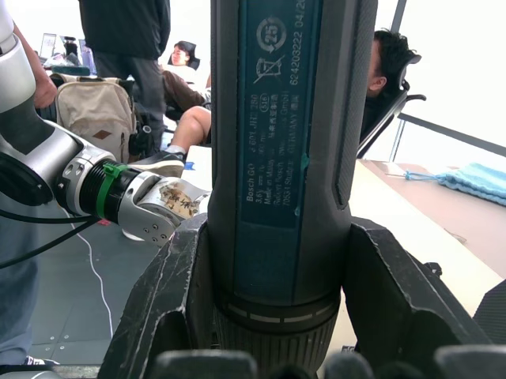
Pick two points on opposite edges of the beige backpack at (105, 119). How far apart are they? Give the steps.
True size ≈ 28.2 cm
Endpoints: (57, 116), (135, 121)
Size in pixels = √((135 - 57)² + (121 - 116)²) = 78 px
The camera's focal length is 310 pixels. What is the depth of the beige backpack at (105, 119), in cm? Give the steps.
Depth = focal length × true size / size in pixels = 310 × 28.2 / 78 = 112.1 cm
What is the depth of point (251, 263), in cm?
7.5
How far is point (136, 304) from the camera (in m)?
0.060
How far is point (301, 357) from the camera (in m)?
0.084
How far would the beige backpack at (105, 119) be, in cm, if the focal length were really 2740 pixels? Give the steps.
Depth = focal length × true size / size in pixels = 2740 × 28.2 / 78 = 990.6 cm
